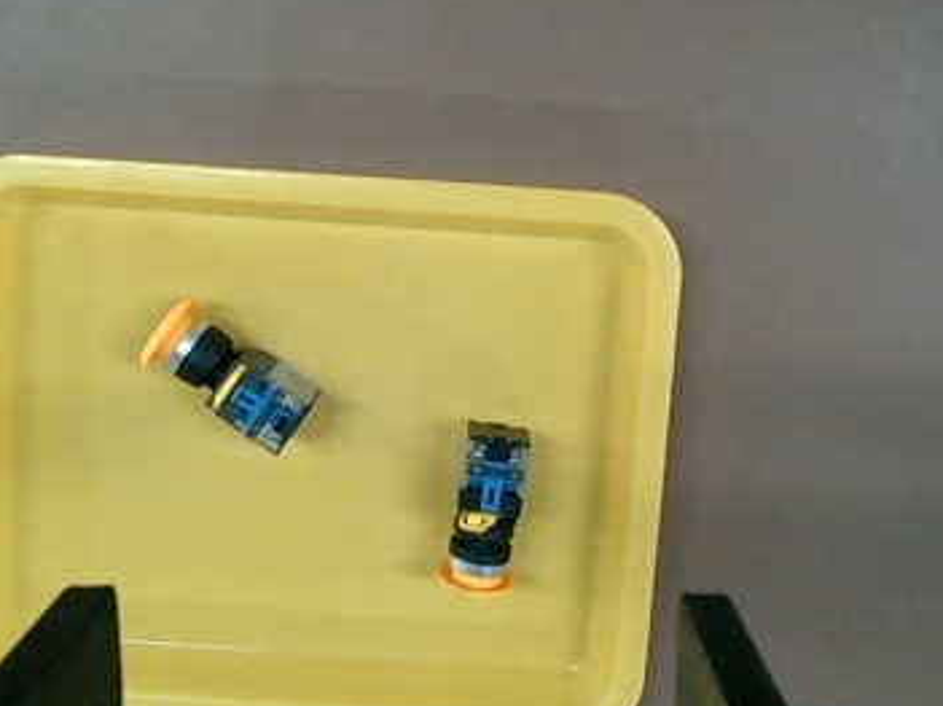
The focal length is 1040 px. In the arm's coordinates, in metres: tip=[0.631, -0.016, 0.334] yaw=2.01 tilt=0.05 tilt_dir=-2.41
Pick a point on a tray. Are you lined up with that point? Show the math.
Tray: at (283, 594)
Going straight down, the gripper lands at: (459, 328)
Error right in the image: about -0.088 m
Error up in the image: about -0.131 m
Image right, in the arm's axes = (cos(yaw), sin(yaw)) = (cos(2.01), sin(2.01)) = (-0.425, 0.905)
Image up, in the arm's axes = (-sin(yaw), cos(yaw)) = (-0.905, -0.425)
Move = error right * image right + error up * image up = -0.088 * (-0.425, 0.905) + (-0.131) * (-0.905, -0.425) = (0.156, -0.024) m
New position = tip + move = (0.631, -0.016) + (0.156, -0.024) = (0.787, -0.040) m
Distance to move = sqrt(0.156^2 + (-0.024)^2) = 0.158 m
Lined up (within 0.02 m)? 0.158 >= 0.02, so no
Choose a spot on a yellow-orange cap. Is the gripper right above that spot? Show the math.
Yellow-orange cap: at (181, 318)
Going straight down, the gripper lands at: (459, 328)
Error right in the image: about -0.129 m
Error up in the image: about 0.008 m
Image right, in the arm's axes = (cos(yaw), sin(yaw)) = (cos(2.01), sin(2.01)) = (-0.425, 0.905)
Image up, in the arm's axes = (-sin(yaw), cos(yaw)) = (-0.905, -0.425)
Move = error right * image right + error up * image up = -0.129 * (-0.425, 0.905) + 0.008 * (-0.905, -0.425) = (0.048, -0.120) m
New position = tip + move = (0.631, -0.016) + (0.048, -0.120) = (0.679, -0.136) m
Distance to move = sqrt(0.048^2 + (-0.120)^2) = 0.129 m
Lined up (within 0.02 m)? 0.129 >= 0.02, so no
